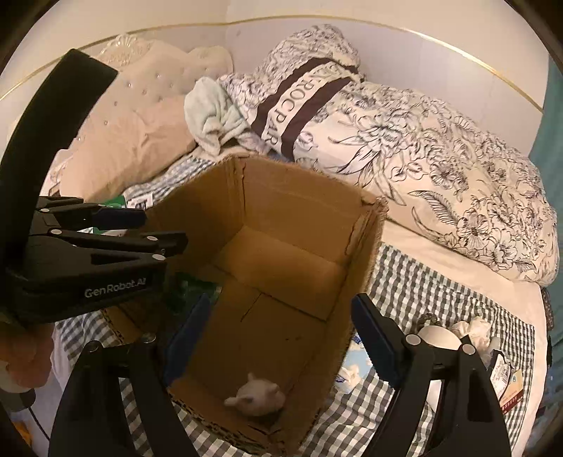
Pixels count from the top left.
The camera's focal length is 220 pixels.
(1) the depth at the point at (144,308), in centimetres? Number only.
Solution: 23.5
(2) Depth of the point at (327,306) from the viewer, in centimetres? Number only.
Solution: 29.8
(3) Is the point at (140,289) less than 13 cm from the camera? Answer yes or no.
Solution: yes
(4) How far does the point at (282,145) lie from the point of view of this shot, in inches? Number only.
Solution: 18.4
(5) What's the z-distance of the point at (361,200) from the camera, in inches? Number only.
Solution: 9.9
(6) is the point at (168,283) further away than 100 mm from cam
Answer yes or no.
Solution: yes
